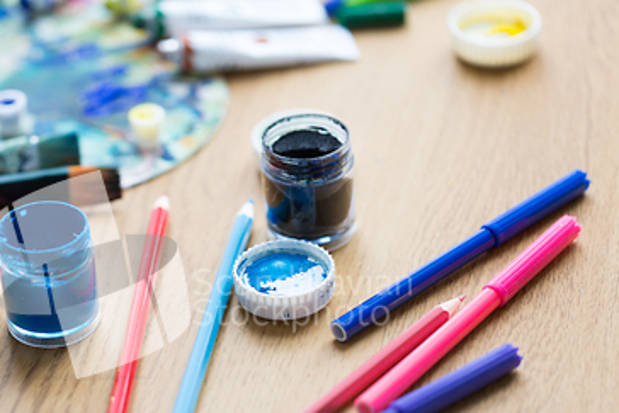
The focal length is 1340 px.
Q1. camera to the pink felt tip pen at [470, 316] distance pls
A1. 513 mm.

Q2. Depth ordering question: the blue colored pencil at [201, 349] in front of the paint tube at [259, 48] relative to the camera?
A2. Yes.

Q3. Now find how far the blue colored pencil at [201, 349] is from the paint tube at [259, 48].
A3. 236 mm.

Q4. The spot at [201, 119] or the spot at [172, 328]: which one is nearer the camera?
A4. The spot at [172, 328].

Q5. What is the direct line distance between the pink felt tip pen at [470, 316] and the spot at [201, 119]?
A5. 198 mm.

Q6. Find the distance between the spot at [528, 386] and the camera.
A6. 495 mm.

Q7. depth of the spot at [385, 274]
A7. 551 mm.

